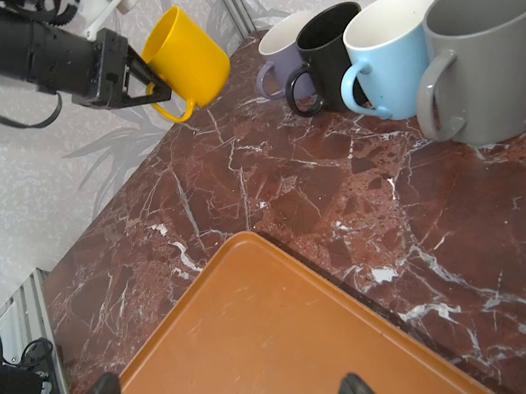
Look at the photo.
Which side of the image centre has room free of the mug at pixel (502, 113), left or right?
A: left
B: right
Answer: A: left
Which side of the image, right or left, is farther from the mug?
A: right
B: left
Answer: B: left
